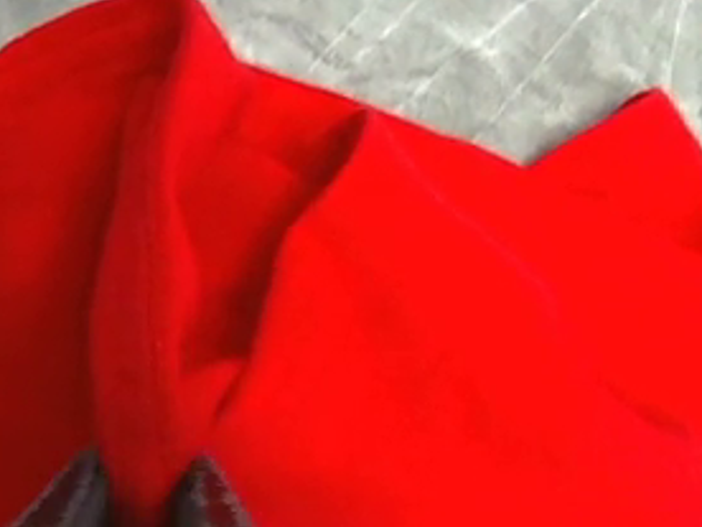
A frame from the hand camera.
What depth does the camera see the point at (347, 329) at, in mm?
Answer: 199
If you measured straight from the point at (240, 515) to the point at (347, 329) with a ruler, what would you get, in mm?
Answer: 88
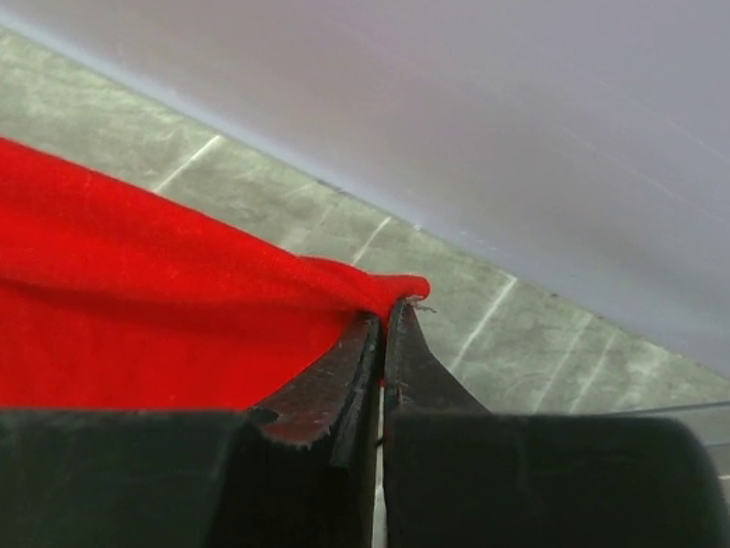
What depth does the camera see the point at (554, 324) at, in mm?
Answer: 266
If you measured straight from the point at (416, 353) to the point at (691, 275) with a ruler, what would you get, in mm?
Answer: 170
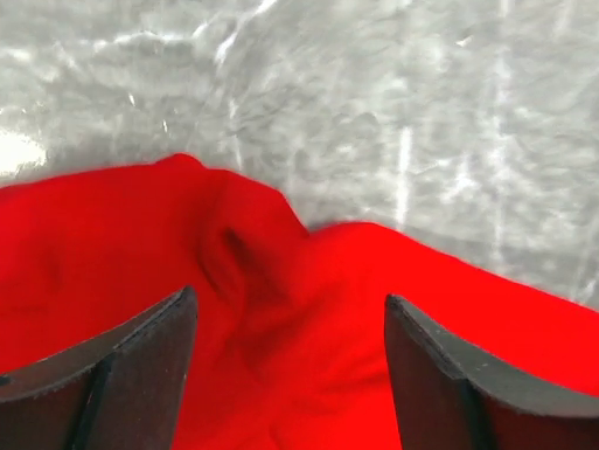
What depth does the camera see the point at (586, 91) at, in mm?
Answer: 424
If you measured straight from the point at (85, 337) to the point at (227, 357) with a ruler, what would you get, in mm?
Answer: 83
